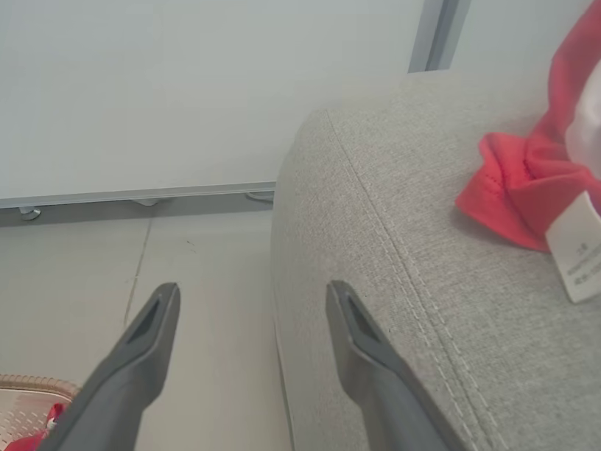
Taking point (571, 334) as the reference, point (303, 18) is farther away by 420 mm.
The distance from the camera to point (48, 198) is 626 mm.
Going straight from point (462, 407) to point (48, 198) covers 736 mm.
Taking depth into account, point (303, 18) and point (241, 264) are 389 mm apart.
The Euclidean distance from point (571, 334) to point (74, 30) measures 622 mm.
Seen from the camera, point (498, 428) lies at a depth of 117 mm.
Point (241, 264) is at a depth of 639 mm.
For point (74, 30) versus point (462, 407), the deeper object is point (74, 30).
